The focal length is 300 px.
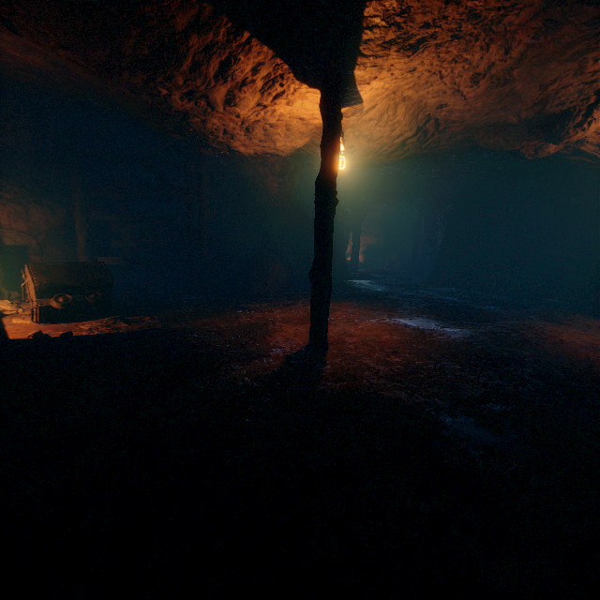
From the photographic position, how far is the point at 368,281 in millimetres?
14758

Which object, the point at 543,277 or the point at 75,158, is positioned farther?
the point at 543,277

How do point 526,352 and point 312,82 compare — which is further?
point 526,352

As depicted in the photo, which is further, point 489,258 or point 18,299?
point 489,258

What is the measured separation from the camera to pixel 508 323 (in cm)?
773

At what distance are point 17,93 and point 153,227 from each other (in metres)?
4.14

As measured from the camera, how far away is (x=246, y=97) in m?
5.78

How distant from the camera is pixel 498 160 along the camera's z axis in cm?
1101

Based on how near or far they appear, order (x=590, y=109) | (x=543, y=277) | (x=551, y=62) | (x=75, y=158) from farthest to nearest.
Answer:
(x=543, y=277), (x=75, y=158), (x=590, y=109), (x=551, y=62)

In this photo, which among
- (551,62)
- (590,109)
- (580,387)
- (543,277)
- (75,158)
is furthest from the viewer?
(543,277)

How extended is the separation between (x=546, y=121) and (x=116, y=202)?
12533 millimetres

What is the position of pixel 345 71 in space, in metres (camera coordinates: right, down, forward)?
(0.75, -3.78, 4.97)

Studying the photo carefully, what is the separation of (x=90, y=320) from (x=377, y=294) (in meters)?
8.82

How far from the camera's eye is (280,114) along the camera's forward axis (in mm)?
6789

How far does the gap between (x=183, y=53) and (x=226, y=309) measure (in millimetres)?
5649

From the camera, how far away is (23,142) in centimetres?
803

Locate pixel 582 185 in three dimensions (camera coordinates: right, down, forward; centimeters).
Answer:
(1106, -449, 1173)

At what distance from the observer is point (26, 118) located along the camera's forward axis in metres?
7.70

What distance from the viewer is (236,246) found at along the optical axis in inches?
453

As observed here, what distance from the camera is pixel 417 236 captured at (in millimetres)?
20188

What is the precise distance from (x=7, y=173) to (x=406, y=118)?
10874 mm

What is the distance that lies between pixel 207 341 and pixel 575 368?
6.67 m

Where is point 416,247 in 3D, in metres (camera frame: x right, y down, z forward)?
(7.92, -3.53, 20.36)
